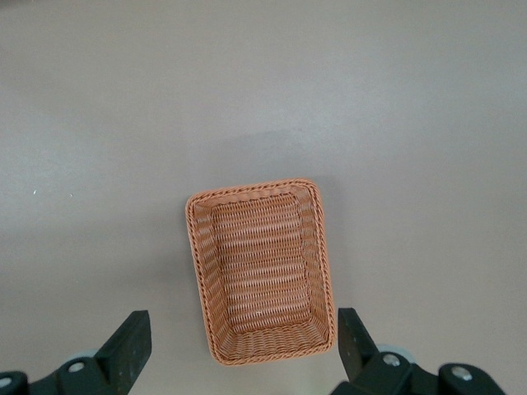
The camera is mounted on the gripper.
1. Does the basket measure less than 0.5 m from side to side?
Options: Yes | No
Yes
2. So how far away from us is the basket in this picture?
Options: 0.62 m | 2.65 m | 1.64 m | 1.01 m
0.62 m
